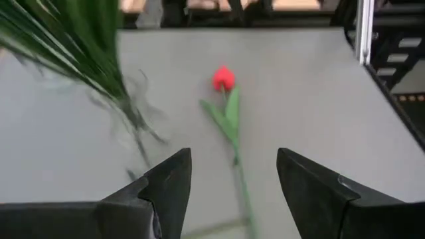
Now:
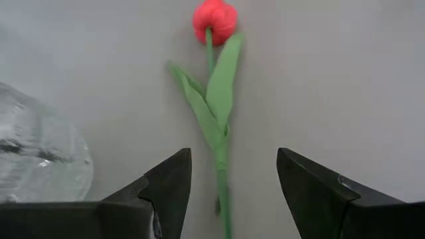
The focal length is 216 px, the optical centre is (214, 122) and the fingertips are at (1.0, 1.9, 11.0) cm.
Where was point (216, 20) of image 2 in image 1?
[226, 80]
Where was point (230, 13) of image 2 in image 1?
[232, 77]
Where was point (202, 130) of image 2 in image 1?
[226, 133]
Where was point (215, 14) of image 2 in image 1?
[225, 77]
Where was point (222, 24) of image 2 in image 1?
[229, 82]
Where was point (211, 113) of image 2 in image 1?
[229, 124]
